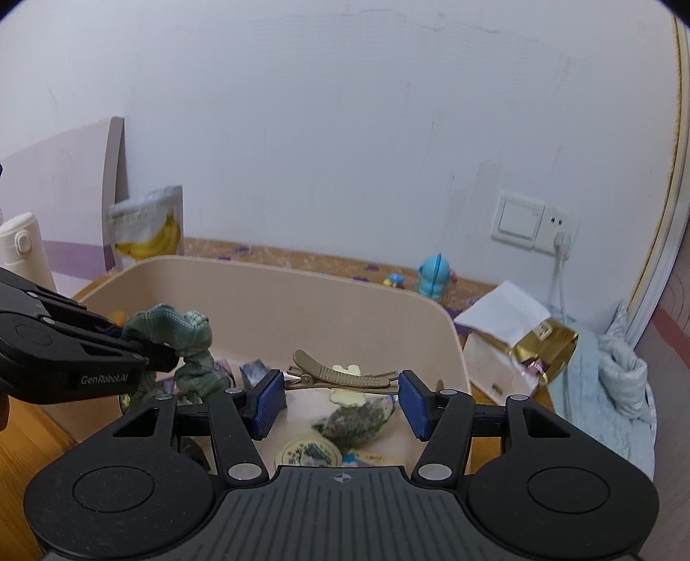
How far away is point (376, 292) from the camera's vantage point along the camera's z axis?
262 millimetres

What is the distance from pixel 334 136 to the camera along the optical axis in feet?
1.615

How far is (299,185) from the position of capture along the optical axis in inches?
21.53

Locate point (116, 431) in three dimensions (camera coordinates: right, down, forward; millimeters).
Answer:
(-57, 32, 62)

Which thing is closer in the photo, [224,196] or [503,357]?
[503,357]

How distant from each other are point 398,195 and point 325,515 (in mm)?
537

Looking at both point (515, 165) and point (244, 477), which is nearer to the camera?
point (244, 477)

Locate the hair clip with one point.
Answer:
(345,376)

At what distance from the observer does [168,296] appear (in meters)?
0.301

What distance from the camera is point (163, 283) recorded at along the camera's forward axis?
292mm

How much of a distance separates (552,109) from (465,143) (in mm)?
181

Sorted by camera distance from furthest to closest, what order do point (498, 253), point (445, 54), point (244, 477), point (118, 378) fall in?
point (498, 253), point (445, 54), point (118, 378), point (244, 477)

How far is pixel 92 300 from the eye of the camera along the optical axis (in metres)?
0.220

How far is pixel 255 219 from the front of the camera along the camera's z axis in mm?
594

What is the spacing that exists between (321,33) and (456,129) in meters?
0.281

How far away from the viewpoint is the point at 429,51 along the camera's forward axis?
0.386 meters

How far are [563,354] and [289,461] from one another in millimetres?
313

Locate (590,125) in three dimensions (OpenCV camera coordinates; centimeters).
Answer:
(43.8, -31.4, 37.4)
